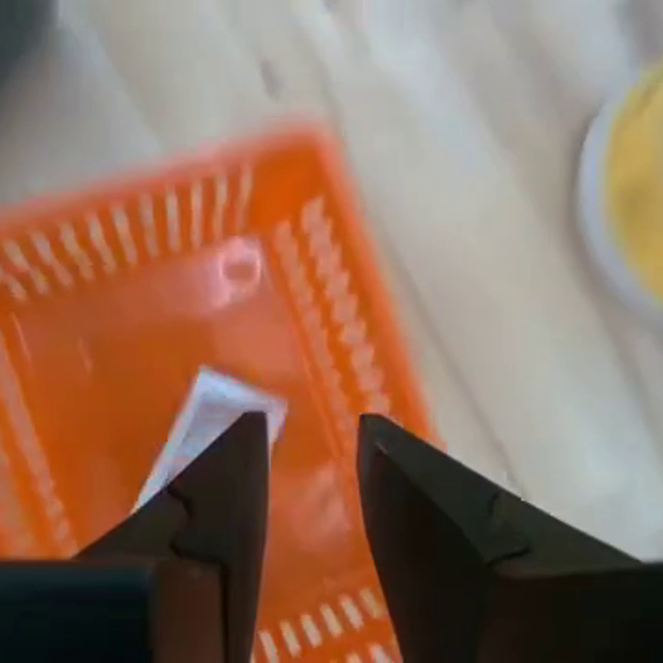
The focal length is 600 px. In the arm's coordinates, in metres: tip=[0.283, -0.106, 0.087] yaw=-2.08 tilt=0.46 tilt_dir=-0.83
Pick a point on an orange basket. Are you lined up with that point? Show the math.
Orange basket: pixel (127, 350)
Going straight down, the gripper lands at: (247, 408)
Gap right in the picture ≈ -0.039 m
Gap up in the picture ≈ 0.019 m
Picture right, in the arm's axes = (cos(yaw), sin(yaw)) = (cos(-2.08), sin(-2.08)) = (-0.487, -0.873)
Picture up, in the arm's axes = (-sin(yaw), cos(yaw)) = (0.873, -0.487)
Move = gap right × picture right + gap up × picture up = -0.039 × (-0.487, -0.873) + 0.019 × (0.873, -0.487) = (0.036, 0.025) m
Target = tip + move = (0.283, -0.106) + (0.036, 0.025) = (0.319, -0.081) m
Distance to move = √(0.036² + 0.025²) = 0.044 m
Lined up (within 0.02 m)? 0.044 ≥ 0.02, so no
